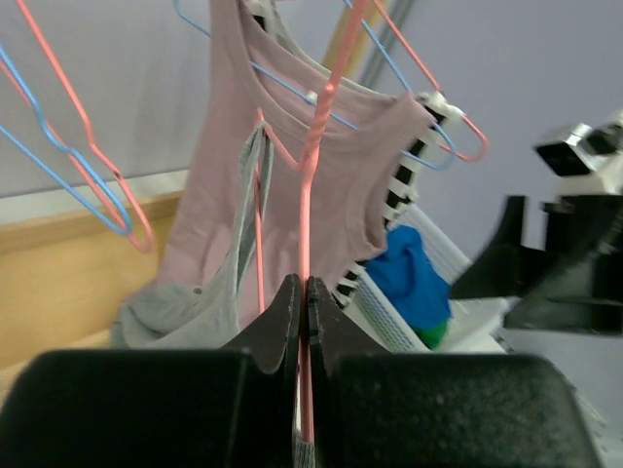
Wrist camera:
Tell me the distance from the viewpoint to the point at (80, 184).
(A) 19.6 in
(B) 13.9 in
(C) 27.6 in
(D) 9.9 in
C
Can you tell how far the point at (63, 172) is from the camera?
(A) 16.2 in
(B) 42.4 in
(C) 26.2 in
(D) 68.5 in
C
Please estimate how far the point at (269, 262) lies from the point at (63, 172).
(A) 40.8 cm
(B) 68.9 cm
A
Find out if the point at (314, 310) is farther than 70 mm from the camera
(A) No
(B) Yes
B
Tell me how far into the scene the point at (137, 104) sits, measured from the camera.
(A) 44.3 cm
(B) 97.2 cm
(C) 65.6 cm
C
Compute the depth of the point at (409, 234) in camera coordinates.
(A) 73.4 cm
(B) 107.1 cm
A
